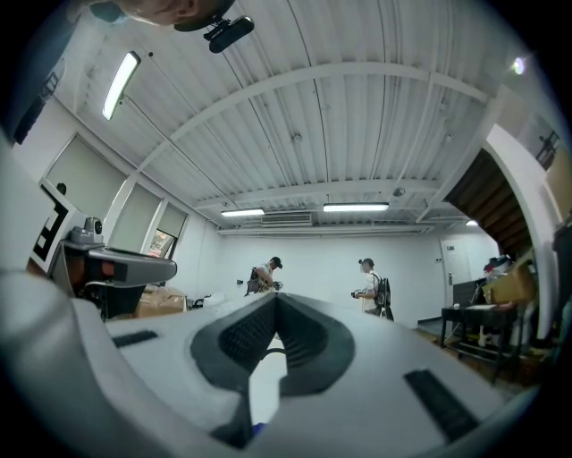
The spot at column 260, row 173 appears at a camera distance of 2307 millimeters.
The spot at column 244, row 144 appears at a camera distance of 1767 millimeters.
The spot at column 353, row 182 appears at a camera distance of 2091 millimeters.
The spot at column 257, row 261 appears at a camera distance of 3932 millimeters.
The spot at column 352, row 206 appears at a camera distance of 2181 millimeters.
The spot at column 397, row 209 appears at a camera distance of 2512 millimeters.
